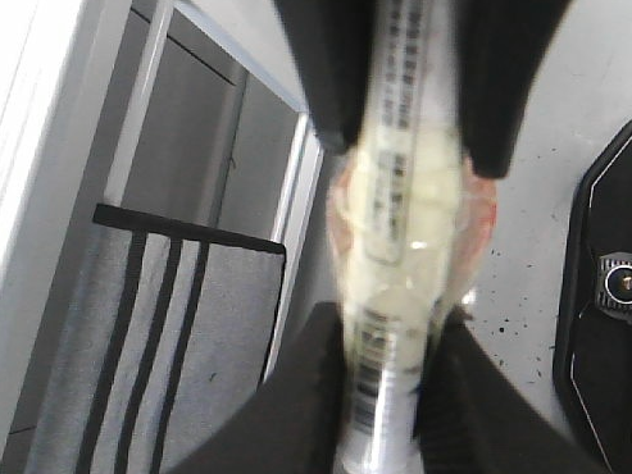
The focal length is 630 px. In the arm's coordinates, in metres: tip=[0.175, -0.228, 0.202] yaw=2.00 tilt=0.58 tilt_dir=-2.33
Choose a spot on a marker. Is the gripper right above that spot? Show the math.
Marker: at (404, 132)
Where the gripper would land: (384, 351)
Offset right in the image ≈ 0.011 m
Offset up in the image ≈ 0.030 m
Image right, in the arm's axes = (cos(yaw), sin(yaw)) = (cos(2.00), sin(2.00)) = (-0.416, 0.909)
Image up, in the arm's axes = (-sin(yaw), cos(yaw)) = (-0.909, -0.416)
Move = offset right · image right + offset up · image up = 0.011 · (-0.416, 0.909) + 0.030 · (-0.909, -0.416) = (-0.032, -0.002) m
Target = tip + move = (0.175, -0.228) + (-0.032, -0.002) = (0.143, -0.230) m
Distance to move = √((-0.032)² + (-0.002)²) = 0.032 m
Lined up (within 0.02 m)? 0.032 ≥ 0.02, so no
